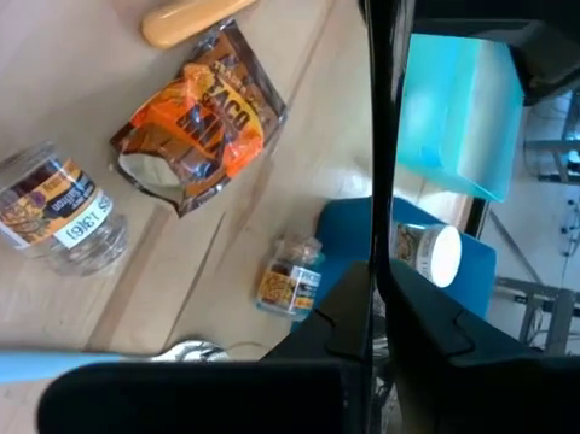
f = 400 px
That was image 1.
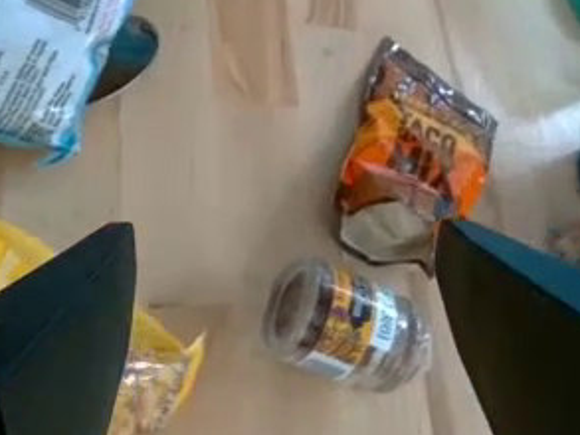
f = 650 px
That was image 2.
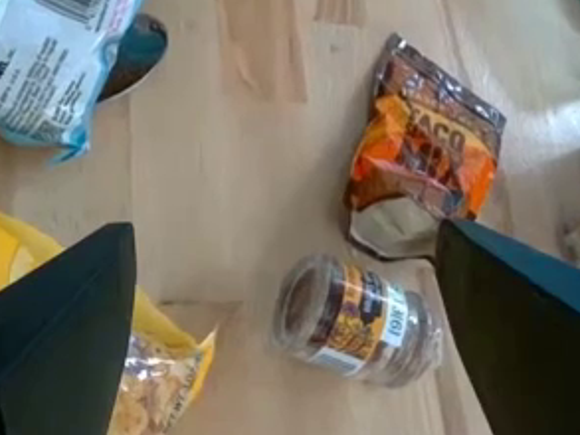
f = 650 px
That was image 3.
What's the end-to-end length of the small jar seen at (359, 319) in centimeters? 6.6
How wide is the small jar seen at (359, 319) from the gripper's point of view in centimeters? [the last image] 4.0
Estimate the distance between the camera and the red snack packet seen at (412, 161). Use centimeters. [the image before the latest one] 29.5
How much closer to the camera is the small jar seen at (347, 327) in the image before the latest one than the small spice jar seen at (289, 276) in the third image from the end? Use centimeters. 3.9
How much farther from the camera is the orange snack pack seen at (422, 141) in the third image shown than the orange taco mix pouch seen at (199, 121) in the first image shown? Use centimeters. 7.6
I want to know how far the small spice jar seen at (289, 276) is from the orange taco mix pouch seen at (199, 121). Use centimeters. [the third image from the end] 11.7
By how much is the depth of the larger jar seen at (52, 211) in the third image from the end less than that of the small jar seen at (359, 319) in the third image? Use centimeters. 7.5
